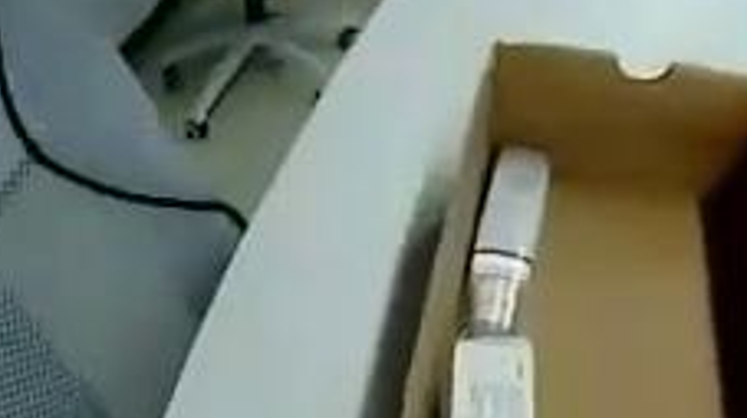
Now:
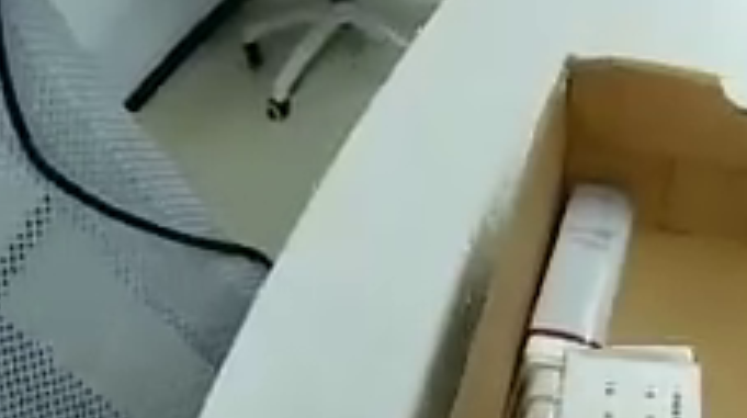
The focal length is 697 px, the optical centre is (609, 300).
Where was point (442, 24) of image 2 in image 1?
[375, 30]
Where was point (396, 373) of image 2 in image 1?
[359, 305]
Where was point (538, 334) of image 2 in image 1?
[478, 260]
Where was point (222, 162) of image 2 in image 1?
hidden
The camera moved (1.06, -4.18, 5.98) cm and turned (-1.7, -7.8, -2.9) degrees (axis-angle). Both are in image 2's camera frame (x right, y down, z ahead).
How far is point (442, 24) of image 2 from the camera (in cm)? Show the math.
In image 1: (375, 30)
Lens distortion: too large to triangulate
Depth ≈ 42.5 cm
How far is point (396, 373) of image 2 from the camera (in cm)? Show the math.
In image 1: (359, 305)
Lens distortion: too large to triangulate
Depth ≈ 27.1 cm
